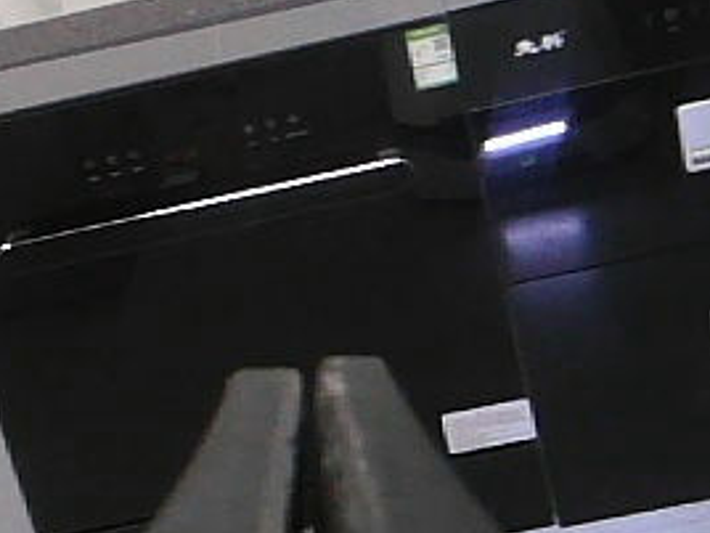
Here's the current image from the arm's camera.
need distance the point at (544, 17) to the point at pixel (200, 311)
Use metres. 0.49
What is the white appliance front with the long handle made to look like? It's glossy black, not white.
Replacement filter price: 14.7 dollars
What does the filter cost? 14.7 dollars
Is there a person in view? No, nobody is visible.
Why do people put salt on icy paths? Salt lowers the freezing point of water, which helps the ice melt.
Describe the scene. Glossy black built-in appliance fronts sit beneath a pale counter edge, with a long shiny handle strip on the left and a bright bluish-white light on the right. A few labels are stuck to the panels. Two grey gripper fingers reach in from the bottom, and the view is tilted.
